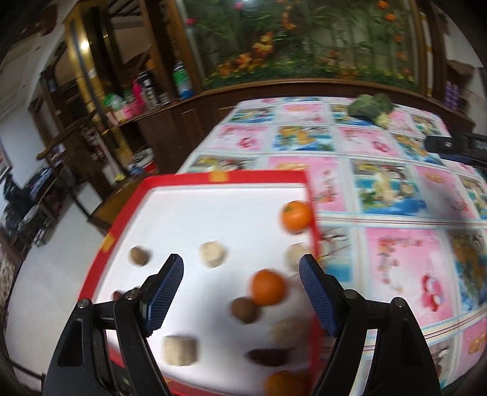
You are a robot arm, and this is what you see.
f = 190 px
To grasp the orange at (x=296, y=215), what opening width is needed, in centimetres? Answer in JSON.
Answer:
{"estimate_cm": 4}
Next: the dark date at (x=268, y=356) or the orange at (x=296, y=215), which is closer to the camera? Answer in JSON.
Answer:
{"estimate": "dark date"}
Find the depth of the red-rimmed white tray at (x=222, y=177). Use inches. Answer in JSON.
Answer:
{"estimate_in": 11}
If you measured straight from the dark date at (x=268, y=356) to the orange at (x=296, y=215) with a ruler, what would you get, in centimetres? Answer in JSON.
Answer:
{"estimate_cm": 14}
